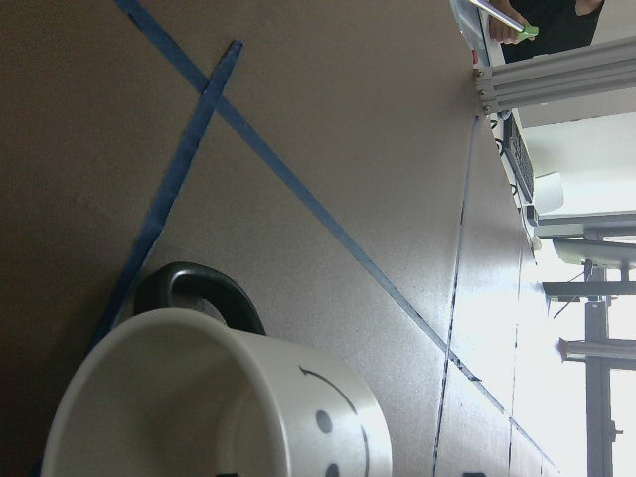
Not the pixel distance, the real one: how far is the surface at (135, 444) from the surface at (500, 315)? (in cm) Just the number.
67.8
In terms of distance to the camera, which is greater: the surface at (500, 315) or the surface at (485, 433)?
surface at (500, 315)
Of the surface at (36, 366) and the surface at (231, 98), which has the smaller depth?
surface at (36, 366)
From the camera, how far is the surface at (176, 220)? (in cm) Just the number.
20.6
Find the real distance, not the image one, between the surface at (36, 366) and the surface at (231, 98). (in cm) Just the number.
15.1
How far away from the viewer does the surface at (403, 15) sit? (in cm) Just the number.
44.4
Say the depth of the surface at (135, 444). (in cm) Just the number.
17.6
